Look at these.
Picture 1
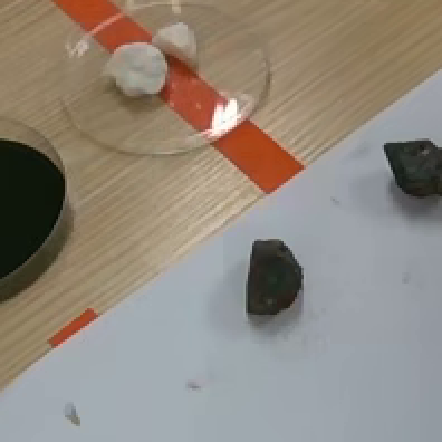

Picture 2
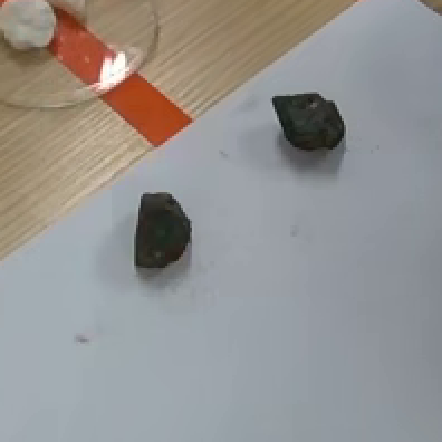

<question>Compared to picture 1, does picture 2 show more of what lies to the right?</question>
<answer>Yes.</answer>
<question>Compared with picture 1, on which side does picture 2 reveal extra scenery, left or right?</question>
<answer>Right.</answer>
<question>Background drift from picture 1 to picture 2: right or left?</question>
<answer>Left.</answer>
